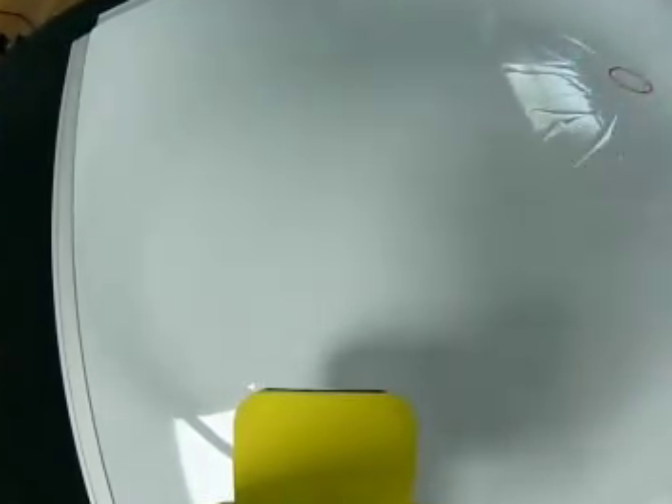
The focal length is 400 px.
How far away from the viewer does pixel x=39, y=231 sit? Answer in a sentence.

The camera is 20.1 centimeters from pixel x=39, y=231.

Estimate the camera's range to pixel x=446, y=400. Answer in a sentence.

Pixel x=446, y=400 sits about 16.3 centimeters away.

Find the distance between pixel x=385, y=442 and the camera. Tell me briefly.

About 8.7 centimeters.

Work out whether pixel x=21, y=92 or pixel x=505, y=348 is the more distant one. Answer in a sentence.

It would be pixel x=21, y=92.

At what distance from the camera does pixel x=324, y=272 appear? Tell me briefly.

Close to 18.1 centimeters.

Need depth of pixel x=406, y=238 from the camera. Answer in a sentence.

The depth is 18.3 centimeters.

